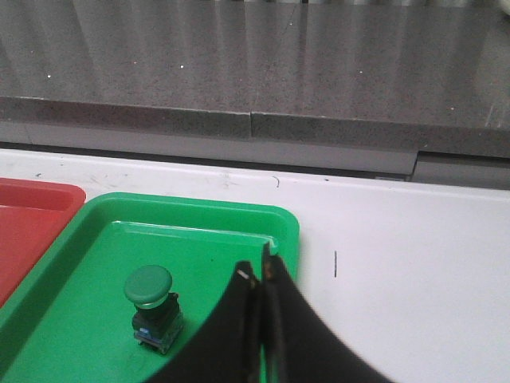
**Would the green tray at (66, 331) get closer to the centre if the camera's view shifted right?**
no

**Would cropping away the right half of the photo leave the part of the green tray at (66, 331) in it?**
yes

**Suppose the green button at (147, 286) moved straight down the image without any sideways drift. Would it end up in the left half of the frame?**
yes

